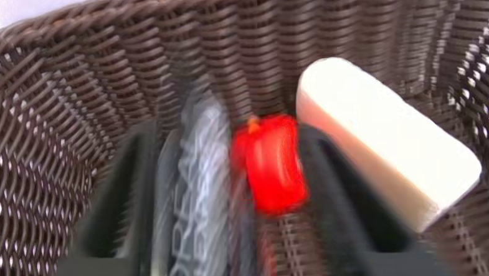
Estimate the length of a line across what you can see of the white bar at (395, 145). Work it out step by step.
Physical span: about 8.7 cm
Edge pixels: (312, 63), (454, 203)
Span in the image = sqrt((454 - 312)^2 + (203 - 63)^2) = 199 px
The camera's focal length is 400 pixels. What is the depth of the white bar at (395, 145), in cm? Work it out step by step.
Distance = focal length * physical span / span in the image = 400 * 8.7 / 199 = 17.5 cm
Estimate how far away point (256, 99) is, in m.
0.237
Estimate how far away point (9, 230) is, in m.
0.179
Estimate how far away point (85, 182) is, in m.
0.242
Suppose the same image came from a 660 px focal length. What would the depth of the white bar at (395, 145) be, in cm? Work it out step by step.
Distance = focal length * physical span / span in the image = 660 * 8.7 / 199 = 28.9 cm
